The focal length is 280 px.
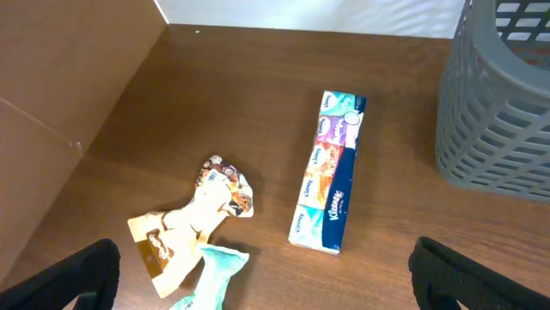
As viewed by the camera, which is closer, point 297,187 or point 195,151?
point 297,187

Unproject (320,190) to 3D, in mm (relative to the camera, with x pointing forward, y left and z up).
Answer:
(420, -66, -52)

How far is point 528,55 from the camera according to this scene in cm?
44.2

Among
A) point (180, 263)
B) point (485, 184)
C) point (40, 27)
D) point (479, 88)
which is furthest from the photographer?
point (40, 27)

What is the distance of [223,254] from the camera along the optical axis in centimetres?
43.2

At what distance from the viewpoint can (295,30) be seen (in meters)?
0.671

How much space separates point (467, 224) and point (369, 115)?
23.7 centimetres

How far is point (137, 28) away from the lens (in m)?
0.692

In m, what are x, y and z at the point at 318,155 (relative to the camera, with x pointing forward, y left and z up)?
(0.445, -0.067, 0.001)

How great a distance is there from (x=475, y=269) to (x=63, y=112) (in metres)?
0.699

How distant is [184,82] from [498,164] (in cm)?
61.3

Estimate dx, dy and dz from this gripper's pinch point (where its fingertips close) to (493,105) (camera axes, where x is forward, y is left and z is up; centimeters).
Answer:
(15.2, -19.6, 7.9)

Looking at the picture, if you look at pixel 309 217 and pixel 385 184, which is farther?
pixel 385 184

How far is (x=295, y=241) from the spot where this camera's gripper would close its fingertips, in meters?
0.318

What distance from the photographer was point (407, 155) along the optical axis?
0.477 meters

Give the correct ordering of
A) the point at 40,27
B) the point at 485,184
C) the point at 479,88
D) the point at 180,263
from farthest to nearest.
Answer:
the point at 40,27 > the point at 180,263 > the point at 485,184 > the point at 479,88

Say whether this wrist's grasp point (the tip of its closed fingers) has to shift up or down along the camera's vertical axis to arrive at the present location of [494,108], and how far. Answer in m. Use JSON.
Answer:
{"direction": "up", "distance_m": 0.076}

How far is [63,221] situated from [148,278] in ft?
0.778

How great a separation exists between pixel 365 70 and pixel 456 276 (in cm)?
57.0

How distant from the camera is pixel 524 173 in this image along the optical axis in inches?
12.59

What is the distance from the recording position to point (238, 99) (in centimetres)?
60.5

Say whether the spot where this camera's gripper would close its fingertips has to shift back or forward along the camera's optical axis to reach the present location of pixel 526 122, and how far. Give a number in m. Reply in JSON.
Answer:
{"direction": "forward", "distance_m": 0.147}

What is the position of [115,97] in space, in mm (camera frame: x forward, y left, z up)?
(669, 387, 140)

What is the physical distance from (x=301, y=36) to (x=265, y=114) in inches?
9.06

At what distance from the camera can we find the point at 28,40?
0.483 m

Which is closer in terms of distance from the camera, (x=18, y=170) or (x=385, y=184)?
(x=385, y=184)

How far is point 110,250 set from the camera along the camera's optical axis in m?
0.083
